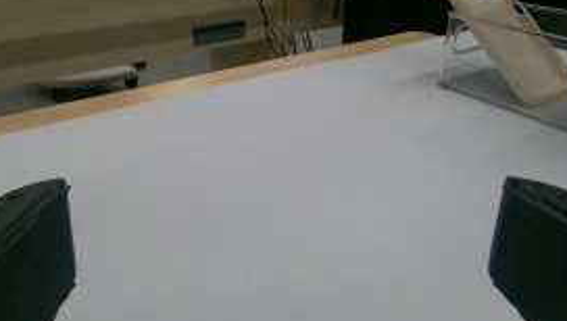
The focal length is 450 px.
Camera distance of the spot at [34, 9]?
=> Maybe 1219 mm.
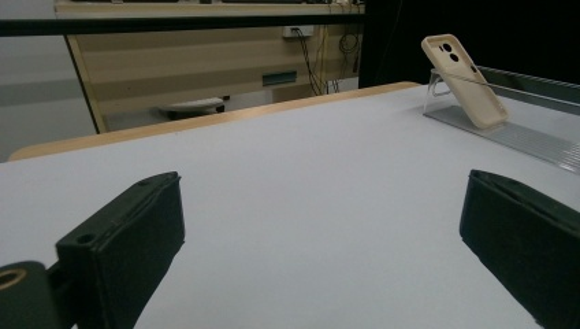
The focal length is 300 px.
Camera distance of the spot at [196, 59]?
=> Maybe 1368 mm.
